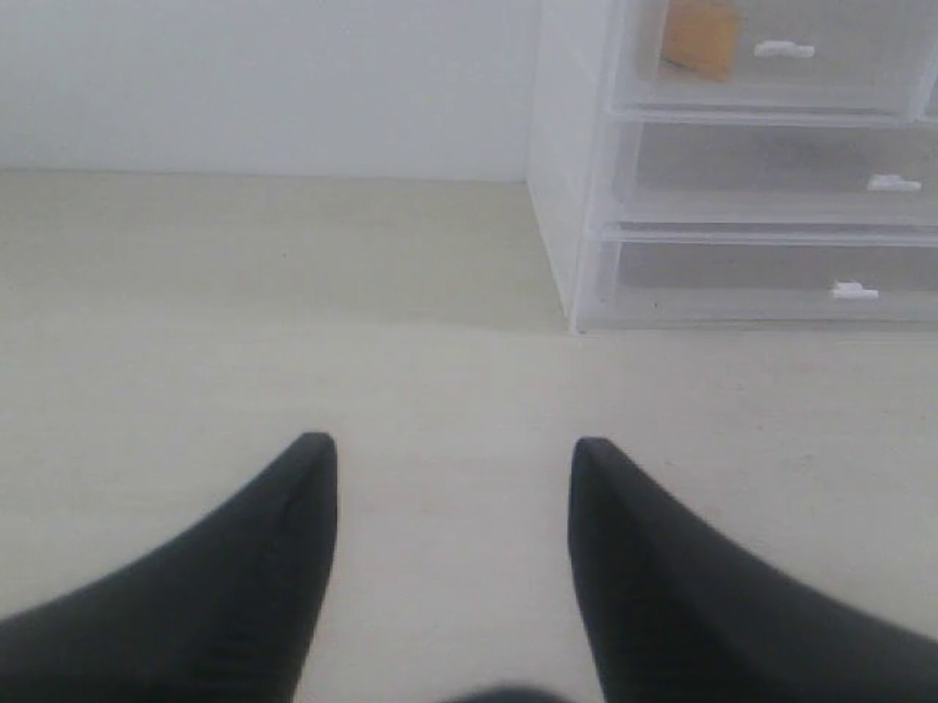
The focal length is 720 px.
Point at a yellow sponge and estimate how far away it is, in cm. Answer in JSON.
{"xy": [699, 35], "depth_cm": 39.6}
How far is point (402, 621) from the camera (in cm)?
30.5
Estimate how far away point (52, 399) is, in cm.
41.6
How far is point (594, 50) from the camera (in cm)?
41.6
